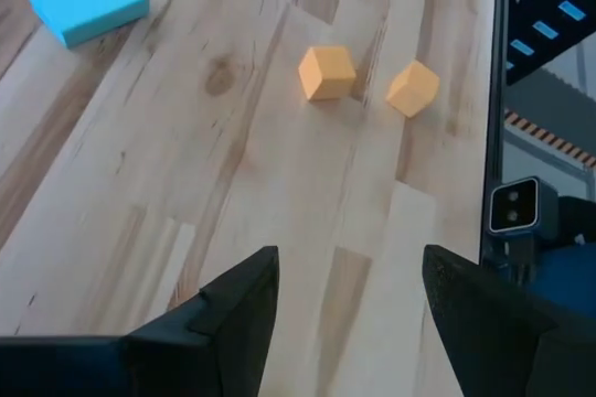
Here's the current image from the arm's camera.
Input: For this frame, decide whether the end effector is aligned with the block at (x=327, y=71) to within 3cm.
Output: No
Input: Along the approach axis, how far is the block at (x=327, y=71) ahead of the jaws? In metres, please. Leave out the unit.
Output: 0.182
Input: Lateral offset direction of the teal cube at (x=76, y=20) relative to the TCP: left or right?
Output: left
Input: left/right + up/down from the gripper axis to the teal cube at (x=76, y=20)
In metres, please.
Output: 0.161 left / 0.086 up
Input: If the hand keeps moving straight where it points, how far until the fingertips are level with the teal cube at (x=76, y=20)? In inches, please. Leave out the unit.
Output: 5.6
